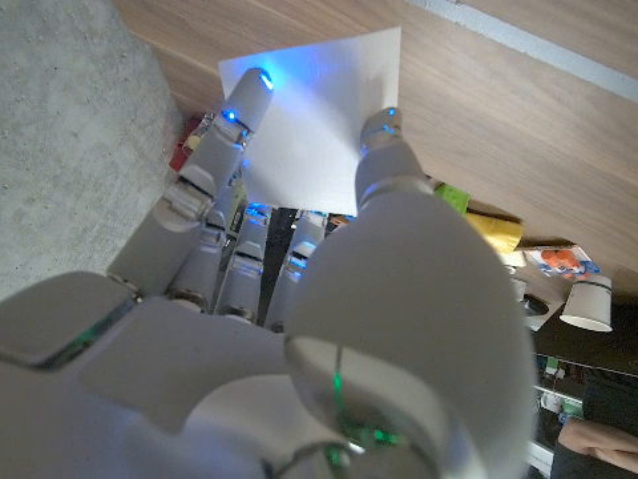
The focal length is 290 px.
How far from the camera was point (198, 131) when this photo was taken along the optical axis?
71.4 cm

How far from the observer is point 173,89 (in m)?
0.687

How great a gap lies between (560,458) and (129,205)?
6.354 feet

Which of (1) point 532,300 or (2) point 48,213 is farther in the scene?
(1) point 532,300

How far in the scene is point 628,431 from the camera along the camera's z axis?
1297 millimetres

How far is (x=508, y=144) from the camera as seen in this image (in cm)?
43.3

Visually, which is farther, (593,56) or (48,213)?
(48,213)

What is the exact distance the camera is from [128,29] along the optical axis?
0.500 m

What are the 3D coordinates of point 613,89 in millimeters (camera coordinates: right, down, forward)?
(287, -136, 325)

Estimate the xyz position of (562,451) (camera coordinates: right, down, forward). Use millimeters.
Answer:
(1054, 858, 1379)

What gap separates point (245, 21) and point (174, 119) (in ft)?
1.585

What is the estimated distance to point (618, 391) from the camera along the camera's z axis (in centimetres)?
133.9

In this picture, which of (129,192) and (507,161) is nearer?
(507,161)

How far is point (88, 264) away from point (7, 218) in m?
0.252

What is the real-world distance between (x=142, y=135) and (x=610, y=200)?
86.5 cm

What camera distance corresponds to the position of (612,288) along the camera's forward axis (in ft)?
2.576

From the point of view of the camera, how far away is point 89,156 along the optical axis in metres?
0.514
